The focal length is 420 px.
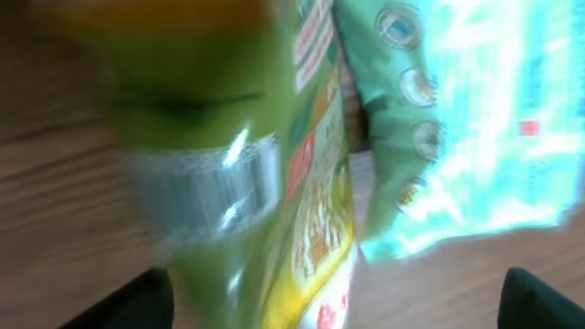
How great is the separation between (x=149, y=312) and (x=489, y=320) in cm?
25.6

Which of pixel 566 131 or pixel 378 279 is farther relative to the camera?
pixel 378 279

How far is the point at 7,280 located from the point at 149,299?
127 mm

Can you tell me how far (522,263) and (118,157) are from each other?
220 mm

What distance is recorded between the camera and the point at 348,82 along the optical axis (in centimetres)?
14.0

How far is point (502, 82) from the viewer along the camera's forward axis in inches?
4.22

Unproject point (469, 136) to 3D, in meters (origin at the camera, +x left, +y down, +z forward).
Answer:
(-0.051, -0.008, 0.118)

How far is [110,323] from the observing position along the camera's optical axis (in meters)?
0.07

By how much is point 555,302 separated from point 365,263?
0.14 metres

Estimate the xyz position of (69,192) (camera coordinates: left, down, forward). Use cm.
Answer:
(7.9, 1.0, 15.6)

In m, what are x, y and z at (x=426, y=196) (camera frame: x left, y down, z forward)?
(-0.042, 0.010, 0.129)

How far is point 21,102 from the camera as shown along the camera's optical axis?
0.13 metres

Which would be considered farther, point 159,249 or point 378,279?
point 378,279

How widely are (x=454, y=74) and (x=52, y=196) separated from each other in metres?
0.14

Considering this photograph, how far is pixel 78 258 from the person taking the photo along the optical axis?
7.02 inches

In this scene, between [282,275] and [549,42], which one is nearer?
[549,42]

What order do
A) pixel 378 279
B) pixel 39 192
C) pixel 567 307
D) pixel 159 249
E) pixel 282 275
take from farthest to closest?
pixel 378 279 > pixel 159 249 > pixel 39 192 > pixel 282 275 > pixel 567 307

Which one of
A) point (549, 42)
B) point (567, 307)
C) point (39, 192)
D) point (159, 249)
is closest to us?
point (567, 307)

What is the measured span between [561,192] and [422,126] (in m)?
0.05

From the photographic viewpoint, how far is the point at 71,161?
0.486 feet

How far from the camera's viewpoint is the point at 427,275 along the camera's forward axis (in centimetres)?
22.7

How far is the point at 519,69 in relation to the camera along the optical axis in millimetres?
104

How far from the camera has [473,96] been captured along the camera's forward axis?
0.11 metres
